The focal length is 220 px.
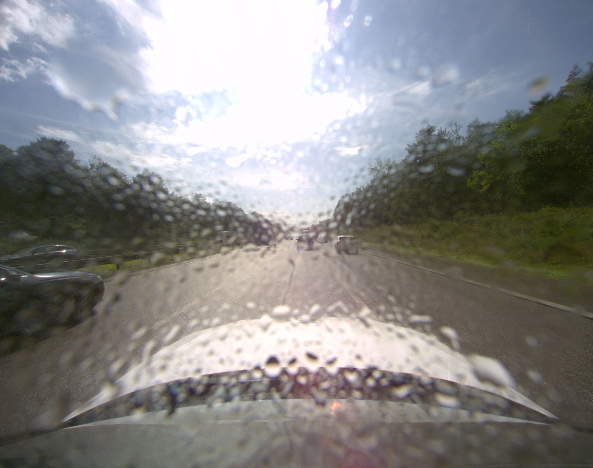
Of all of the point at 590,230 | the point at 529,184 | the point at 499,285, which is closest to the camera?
the point at 499,285

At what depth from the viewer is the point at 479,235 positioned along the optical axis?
51.7 feet

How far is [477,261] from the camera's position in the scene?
11.9m

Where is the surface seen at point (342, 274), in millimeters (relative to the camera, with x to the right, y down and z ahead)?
(1560, 1530, 8249)

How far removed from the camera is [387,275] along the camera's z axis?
7.81 metres

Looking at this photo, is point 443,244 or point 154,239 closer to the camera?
point 443,244

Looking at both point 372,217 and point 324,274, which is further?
point 372,217

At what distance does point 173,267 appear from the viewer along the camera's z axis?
10.6 metres

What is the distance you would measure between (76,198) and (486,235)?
53594 mm

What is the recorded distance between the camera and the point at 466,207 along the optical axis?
2214 cm

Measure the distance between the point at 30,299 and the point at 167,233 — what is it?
201ft

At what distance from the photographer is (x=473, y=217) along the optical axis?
2074 centimetres

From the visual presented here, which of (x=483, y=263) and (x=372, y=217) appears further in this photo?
(x=372, y=217)

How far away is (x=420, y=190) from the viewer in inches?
1124

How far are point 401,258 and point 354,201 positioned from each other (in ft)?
206

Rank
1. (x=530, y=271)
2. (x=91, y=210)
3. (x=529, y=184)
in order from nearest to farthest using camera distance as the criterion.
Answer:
(x=530, y=271) < (x=529, y=184) < (x=91, y=210)

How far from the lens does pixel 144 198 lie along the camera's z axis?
1746 inches

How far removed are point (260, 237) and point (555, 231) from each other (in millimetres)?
20798

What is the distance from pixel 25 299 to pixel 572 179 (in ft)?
84.3

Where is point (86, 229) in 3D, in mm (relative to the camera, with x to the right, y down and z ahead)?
(-34512, -587, 35811)

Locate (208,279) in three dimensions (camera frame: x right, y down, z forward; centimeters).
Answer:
(-317, 160, 764)

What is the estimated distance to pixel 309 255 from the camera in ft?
53.3

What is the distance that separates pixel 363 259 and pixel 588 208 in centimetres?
1209
